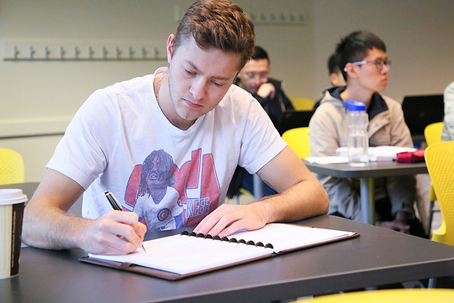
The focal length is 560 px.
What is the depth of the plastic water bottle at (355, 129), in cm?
270.3
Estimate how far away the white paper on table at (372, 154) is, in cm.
273.4
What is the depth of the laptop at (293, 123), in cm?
404.7
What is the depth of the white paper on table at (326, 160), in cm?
268.4
